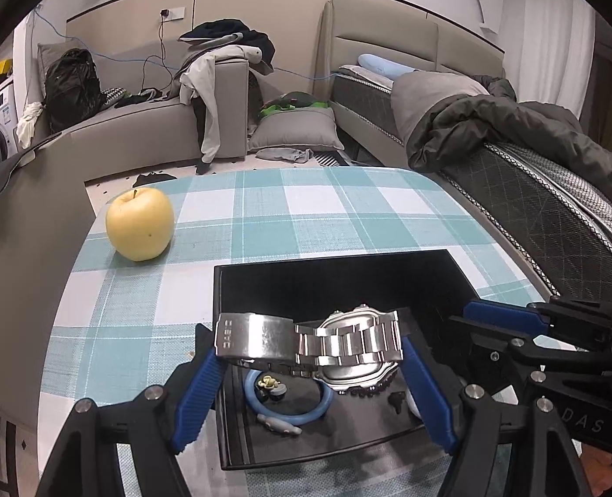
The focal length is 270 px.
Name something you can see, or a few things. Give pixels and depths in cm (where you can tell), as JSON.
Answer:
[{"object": "black jewelry tray", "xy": [339, 278], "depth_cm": 18.7}, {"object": "bed", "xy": [532, 182], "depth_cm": 45.7}, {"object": "light blue bracelet", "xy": [287, 414]}, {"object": "yellow apple", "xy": [140, 224], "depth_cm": 21.4}, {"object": "silver metal watch", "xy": [313, 339], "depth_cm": 11.3}, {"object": "grey ledge", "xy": [15, 256]}]

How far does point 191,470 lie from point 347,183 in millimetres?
411

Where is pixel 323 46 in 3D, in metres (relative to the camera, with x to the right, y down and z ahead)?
(0.104, -1.343, 1.412)

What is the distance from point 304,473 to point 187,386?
0.386ft

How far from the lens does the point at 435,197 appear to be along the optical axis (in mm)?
421

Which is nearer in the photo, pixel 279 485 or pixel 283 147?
pixel 279 485

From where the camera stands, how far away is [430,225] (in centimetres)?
35.2

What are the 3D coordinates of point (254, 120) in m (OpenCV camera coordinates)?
(-0.342, -0.850, 1.619)

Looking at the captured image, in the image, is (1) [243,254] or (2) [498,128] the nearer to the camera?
(1) [243,254]

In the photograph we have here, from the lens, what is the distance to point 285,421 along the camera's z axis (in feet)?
0.466

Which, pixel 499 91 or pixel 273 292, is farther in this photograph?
pixel 499 91

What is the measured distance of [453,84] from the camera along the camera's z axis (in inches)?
27.79

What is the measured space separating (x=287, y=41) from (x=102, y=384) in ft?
6.451

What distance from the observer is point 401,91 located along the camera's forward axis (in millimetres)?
805

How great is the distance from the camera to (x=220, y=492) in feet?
0.358

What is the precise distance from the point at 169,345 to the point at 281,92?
186.8 cm

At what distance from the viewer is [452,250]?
1.037ft

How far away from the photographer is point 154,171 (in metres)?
1.150
